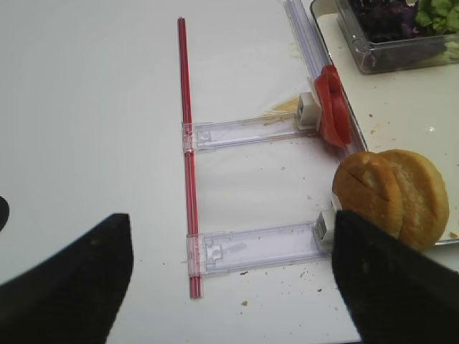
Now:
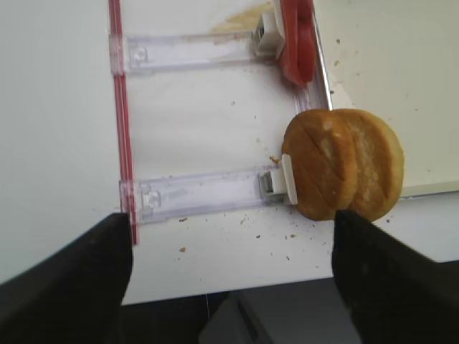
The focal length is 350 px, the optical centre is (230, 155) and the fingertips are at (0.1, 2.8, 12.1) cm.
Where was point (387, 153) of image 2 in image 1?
[425, 175]
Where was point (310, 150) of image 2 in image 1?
[355, 187]
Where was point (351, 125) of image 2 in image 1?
[389, 161]
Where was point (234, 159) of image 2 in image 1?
[288, 214]
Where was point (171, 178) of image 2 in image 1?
[232, 233]
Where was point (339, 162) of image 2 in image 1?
[381, 185]
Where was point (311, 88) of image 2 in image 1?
[351, 147]
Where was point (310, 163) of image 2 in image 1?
[357, 199]
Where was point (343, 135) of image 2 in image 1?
[381, 164]
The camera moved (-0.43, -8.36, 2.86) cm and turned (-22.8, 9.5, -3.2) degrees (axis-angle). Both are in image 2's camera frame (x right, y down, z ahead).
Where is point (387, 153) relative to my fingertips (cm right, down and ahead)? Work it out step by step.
Same point in image 1: (425, 175)
Lens distortion: small
With the camera's turn undone = (425, 175) rotated by (22.8, -9.5, 3.2) degrees = (364, 44)
Disparity in y = 44 - 153 = -109 px
Pixels from centre = 44 - 155 = -111 px
Depth = (focal length × move down - pixels from centre × move ahead) / disparity = (350 × (-8.36) - (-111) × 2.86) / (-109) = (-2926 - (-317.46)) / (-109) = -2608.54 / (-109) = 23.9 cm
Right of the camera = (x - centre x) × depth / focal length = (387 - 230) × 23.9 / 350 = 10.7 cm
Down from the camera = (y - centre y) × depth / focal length = (153 - 155) × 23.9 / 350 = -0.1 cm
Offset = (right, down, depth) - fingertips = (10.7, -0.1, 23.9) - (0.1, 2.8, 12.1) = (10.6, -2.9, 11.8) cm
Is that point where the fingertips would close? no
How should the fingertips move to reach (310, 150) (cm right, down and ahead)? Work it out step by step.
Same point in image 1: (355, 187)
Lens distortion: small
With the camera's turn undone = (355, 187) rotated by (22.8, -9.5, 3.2) degrees = (298, 51)
Disparity in y = 51 - 150 = -99 px
Pixels from centre = 51 - 155 = -104 px
Depth = (focal length × move down - pixels from centre × move ahead) / disparity = (350 × (-8.36) - (-104) × 2.86) / (-99) = (-2926 - (-297.44)) / (-99) = -2628.56 / (-99) = 26.6 cm
Right of the camera = (x - centre x) × depth / focal length = (310 - 230) × 26.6 / 350 = 6.1 cm
Down from the camera = (y - centre y) × depth / focal length = (150 - 155) × 26.6 / 350 = -0.4 cm
Offset = (right, down, depth) - fingertips = (6.1, -0.4, 26.6) - (0.1, 2.8, 12.1) = (6.0, -3.2, 14.5) cm
Is that point where the fingertips would close? no
